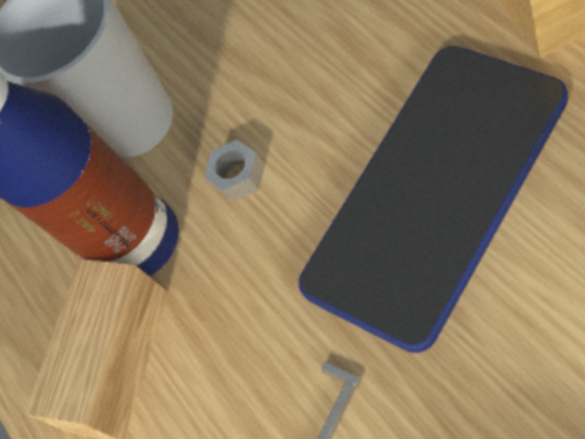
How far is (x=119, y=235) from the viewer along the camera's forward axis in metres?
0.443

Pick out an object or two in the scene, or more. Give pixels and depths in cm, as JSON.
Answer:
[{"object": "phone", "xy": [432, 196], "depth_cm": 43.6}, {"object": "cup", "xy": [94, 77], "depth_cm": 44.8}]

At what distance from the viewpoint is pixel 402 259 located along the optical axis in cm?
42.7

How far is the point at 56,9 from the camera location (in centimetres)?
48.2

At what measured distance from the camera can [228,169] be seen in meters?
0.492

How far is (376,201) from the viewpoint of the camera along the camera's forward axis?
0.445 metres

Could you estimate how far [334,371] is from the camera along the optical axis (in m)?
0.418

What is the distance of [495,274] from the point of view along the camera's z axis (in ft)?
1.371
